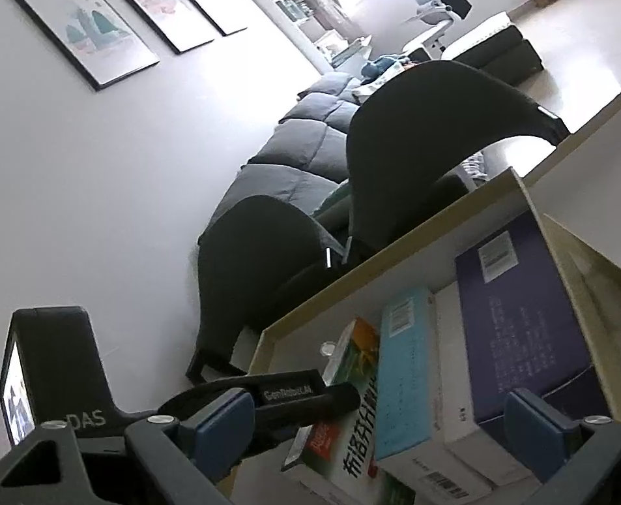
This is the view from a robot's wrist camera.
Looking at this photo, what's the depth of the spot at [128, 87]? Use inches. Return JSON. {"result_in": 67.1}
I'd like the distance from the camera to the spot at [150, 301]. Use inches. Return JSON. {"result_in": 50.6}
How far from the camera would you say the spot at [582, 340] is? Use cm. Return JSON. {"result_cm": 19.1}
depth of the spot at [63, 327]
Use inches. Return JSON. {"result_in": 7.0}
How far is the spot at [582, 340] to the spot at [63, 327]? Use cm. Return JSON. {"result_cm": 22.1}
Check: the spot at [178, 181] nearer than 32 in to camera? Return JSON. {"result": false}
